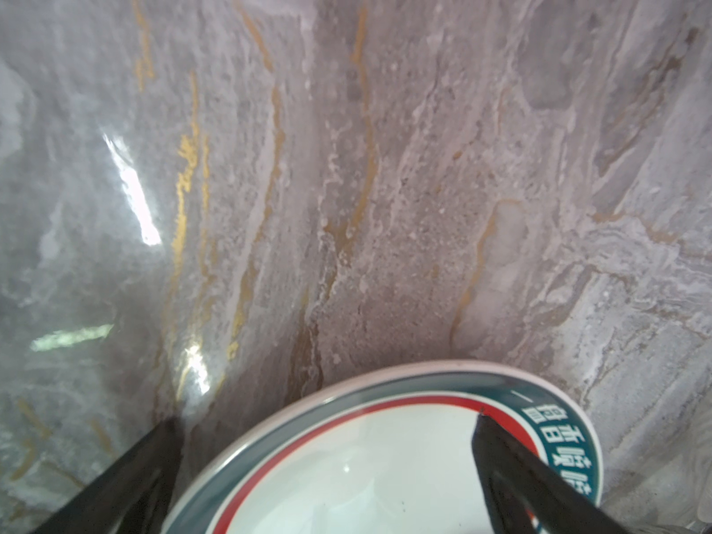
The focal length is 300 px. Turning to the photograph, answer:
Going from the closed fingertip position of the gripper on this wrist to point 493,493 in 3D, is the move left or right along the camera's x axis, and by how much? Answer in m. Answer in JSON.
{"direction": "right", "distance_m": 0.048}

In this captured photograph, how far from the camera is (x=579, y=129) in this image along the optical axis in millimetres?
95

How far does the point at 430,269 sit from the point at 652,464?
0.736ft

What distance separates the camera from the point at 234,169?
69 millimetres

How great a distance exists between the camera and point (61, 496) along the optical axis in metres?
0.09

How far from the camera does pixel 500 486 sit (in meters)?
0.09

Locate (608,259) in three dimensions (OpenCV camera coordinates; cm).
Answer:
(9.3, -0.3, 12.2)

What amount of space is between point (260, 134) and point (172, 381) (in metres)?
0.07

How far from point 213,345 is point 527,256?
0.347 ft

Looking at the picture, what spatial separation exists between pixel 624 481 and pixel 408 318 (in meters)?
0.21

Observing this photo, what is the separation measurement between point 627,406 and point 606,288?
84mm

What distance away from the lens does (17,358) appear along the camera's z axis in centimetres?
6.9

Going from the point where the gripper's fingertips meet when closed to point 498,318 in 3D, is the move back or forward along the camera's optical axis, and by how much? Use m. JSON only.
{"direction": "forward", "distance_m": 0.022}

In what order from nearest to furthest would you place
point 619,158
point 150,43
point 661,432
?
1. point 150,43
2. point 619,158
3. point 661,432

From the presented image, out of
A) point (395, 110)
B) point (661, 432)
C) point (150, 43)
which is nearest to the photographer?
point (150, 43)

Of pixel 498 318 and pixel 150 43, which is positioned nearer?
pixel 150 43

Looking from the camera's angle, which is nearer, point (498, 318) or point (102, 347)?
point (102, 347)

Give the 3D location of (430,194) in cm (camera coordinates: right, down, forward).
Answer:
(2.1, -1.9, 8.8)

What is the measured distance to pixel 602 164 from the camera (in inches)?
4.06

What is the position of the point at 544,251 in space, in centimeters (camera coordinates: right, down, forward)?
(6.4, -0.5, 11.0)

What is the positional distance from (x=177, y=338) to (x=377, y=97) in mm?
80

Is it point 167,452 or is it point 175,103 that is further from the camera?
point 167,452

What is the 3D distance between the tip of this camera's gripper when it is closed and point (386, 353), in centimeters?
3.2

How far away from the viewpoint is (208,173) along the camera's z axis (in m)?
0.07

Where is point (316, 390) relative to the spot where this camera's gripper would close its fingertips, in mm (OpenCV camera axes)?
(-4, -10, 8)

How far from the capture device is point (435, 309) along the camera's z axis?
10.5cm

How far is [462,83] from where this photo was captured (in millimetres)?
79
